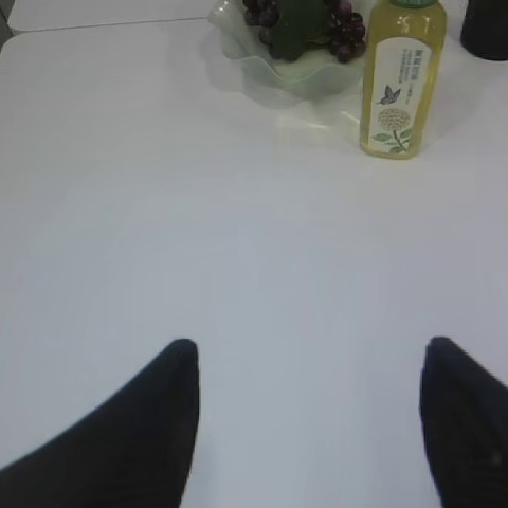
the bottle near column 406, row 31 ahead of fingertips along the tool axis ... 33.3 cm
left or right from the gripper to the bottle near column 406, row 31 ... Right
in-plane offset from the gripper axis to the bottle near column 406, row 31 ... Right: 7.8 cm, then up: 7.6 cm
